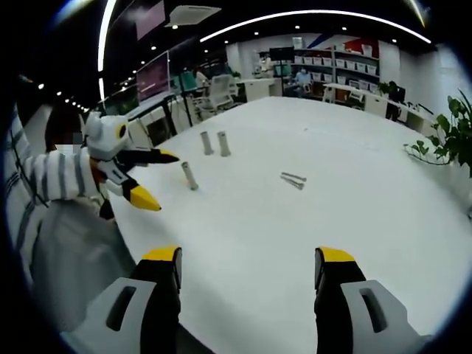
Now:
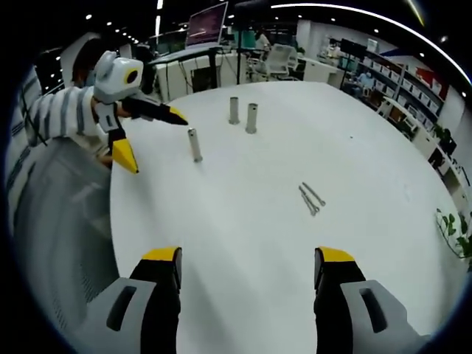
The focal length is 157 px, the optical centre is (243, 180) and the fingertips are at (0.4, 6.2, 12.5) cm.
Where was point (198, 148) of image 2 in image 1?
[193, 178]
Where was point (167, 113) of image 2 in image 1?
[159, 155]
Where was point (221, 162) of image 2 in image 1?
[214, 183]
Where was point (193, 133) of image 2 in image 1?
[187, 165]
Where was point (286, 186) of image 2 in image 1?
[270, 181]
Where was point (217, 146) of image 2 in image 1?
[205, 173]
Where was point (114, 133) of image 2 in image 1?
[127, 184]
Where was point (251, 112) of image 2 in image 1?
[221, 139]
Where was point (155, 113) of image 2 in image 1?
[148, 159]
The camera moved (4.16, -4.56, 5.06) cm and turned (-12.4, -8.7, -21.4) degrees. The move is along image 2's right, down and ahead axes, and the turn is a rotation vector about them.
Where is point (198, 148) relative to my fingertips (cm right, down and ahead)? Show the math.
Match in image 1: (193, 178)
Lens distortion: small
Corrected for the turn = (193, 178) rotated by (12.4, 8.7, 21.4) degrees = (227, 131)
Parallax in x = 227 − 198 = 29 px
Pixels from centre = 227 − 243 = -16 px
Depth = (focal length × move right − pixels from centre × move ahead) / parallax = (157 × 4.16 − (-16) × 5.06) / 29 = (653.12 − (-80.96)) / 29 = 734.08 / 29 = 25.3 cm
Right of the camera ≈ -7.6 cm
Down from the camera ≈ -5.4 cm
Offset = (right, down, depth) − fingertips = (-7.6, -5.4, 25.3) − (0.4, 6.2, 12.5) = (-8.0, -11.6, 12.8) cm
Would the fingertips close on that exact spot? no
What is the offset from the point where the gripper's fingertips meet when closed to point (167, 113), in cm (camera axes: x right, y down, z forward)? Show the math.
Match in image 1: (159, 155)
Lens distortion: large, but it mostly cancels out here
Corrected for the turn = (159, 155) rotated by (12.4, 8.7, 21.4) degrees = (203, 96)
Parallax in x = 203 − 167 = 36 px
Pixels from centre = 203 − 243 = -40 px
Depth = (focal length × move right − pixels from centre × move ahead) / parallax = (157 × 4.16 − (-40) × 5.06) / 36 = (653.12 − (-202.4)) / 36 = 855.52 / 36 = 23.8 cm
Right of the camera ≈ -13.5 cm
Down from the camera ≈ -11.9 cm
Offset = (right, down, depth) − fingertips = (-13.5, -11.9, 23.8) − (0.4, 6.2, 12.5) = (-13.9, -18.1, 11.3) cm
Would the fingertips close on that exact spot? no
